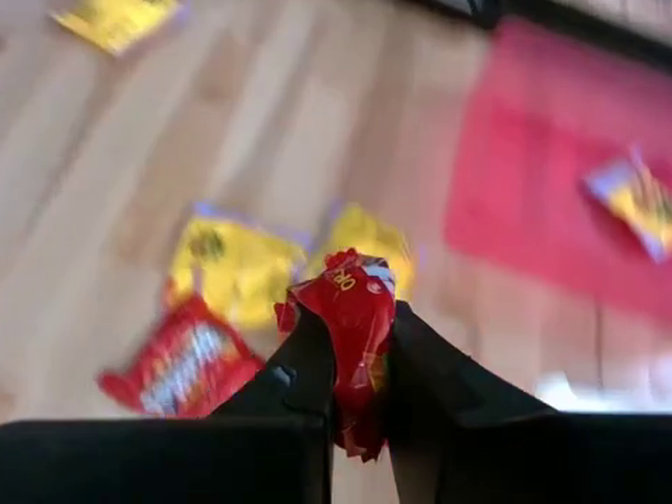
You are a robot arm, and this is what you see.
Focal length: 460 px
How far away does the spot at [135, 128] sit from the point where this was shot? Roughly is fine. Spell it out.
Thirteen inches.
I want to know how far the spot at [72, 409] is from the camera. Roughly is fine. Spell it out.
Ten inches.
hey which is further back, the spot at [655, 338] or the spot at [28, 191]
The spot at [655, 338].
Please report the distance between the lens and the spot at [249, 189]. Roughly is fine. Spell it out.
Thirteen inches.
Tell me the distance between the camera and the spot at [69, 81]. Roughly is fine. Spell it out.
Thirteen inches.
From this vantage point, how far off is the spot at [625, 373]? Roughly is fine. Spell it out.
Thirteen inches.
